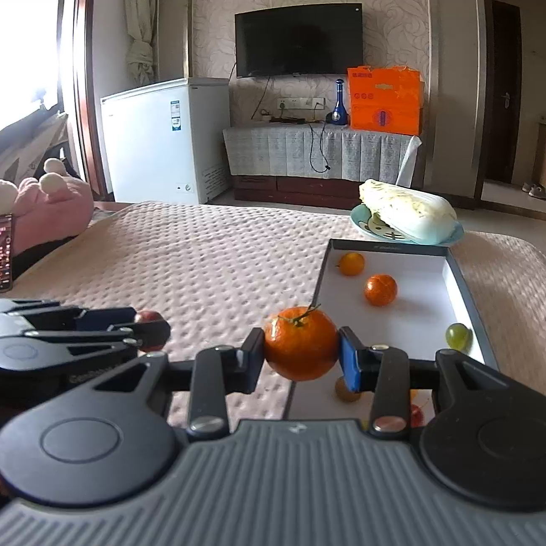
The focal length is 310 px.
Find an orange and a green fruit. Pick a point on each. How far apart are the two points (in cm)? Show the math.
Orange: at (300, 338), depth ≈ 12.6 cm
Green fruit: at (458, 336), depth ≈ 28.3 cm
Offset across the image ≈ 17.0 cm
Depth offset = 28.3 − 12.6 = 15.7 cm
Straight-line distance = √(offset across the image² + depth offset²) = √(17.0² + 15.7²) = 23.1 cm
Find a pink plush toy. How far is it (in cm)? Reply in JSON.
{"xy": [55, 207], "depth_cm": 48.5}
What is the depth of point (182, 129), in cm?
172.0
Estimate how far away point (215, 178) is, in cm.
206.5
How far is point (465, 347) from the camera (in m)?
0.28
